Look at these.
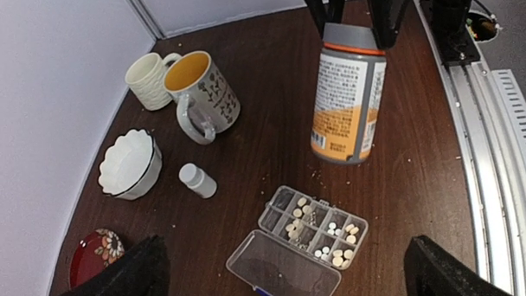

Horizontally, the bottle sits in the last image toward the right.
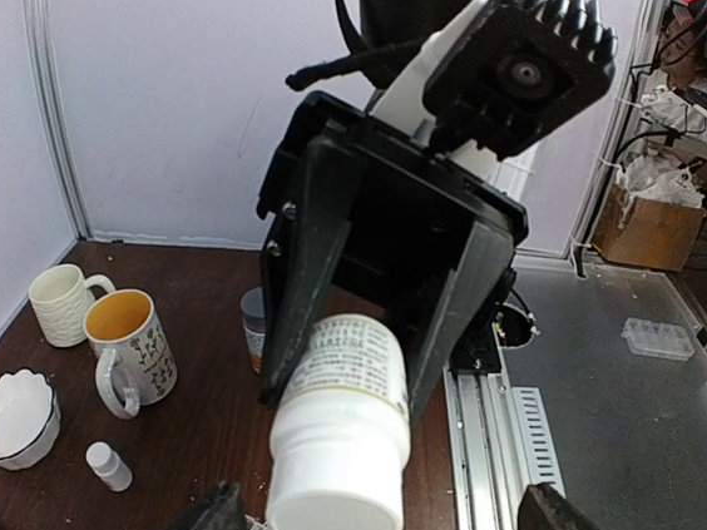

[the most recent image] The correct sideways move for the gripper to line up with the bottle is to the left.
